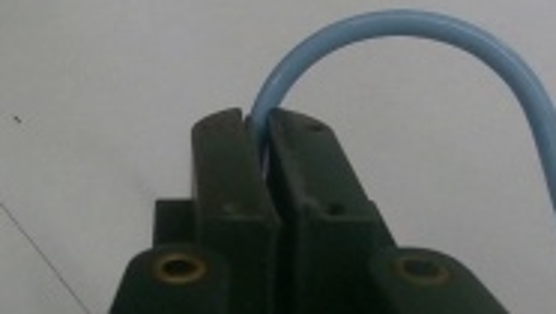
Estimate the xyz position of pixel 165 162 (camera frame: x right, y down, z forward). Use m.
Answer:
(-0.037, 0.002, 0.208)

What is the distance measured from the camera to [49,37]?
0.732ft

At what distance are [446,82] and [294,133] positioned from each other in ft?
0.510

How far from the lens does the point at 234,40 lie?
0.760 feet

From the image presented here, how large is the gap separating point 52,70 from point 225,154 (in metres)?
0.154

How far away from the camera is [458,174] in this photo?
22.0cm

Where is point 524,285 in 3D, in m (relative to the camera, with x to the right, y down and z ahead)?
(0.073, 0.038, 0.206)

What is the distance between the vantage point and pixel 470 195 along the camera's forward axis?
0.712 feet

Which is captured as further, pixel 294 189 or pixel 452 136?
pixel 452 136

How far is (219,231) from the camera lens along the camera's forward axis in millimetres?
71

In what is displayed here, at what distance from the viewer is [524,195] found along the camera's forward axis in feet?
0.719

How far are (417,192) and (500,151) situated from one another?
3.4 cm

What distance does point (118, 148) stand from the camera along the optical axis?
8.20 inches

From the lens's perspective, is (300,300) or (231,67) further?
(231,67)

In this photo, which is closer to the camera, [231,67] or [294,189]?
[294,189]

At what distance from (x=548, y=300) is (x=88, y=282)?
0.137 metres

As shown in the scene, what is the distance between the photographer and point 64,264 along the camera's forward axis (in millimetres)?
190

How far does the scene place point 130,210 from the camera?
7.86 inches

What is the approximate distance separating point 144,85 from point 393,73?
8.7cm

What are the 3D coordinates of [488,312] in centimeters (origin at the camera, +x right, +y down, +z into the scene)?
(1.9, 1.4, 6.4)

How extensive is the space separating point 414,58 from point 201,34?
0.076m
